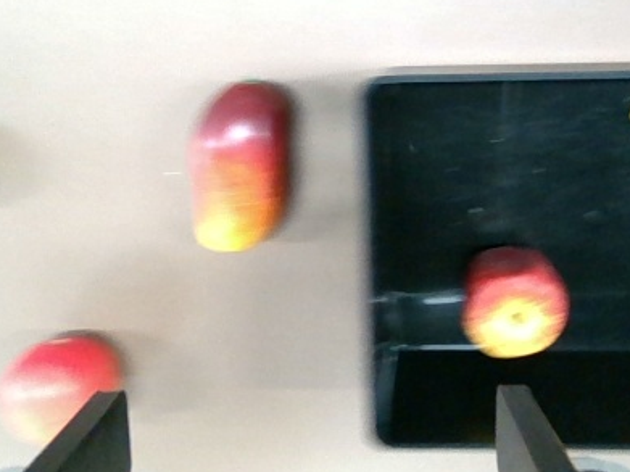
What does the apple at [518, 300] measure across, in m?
0.066 metres
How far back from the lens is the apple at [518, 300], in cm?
40.1 centimetres
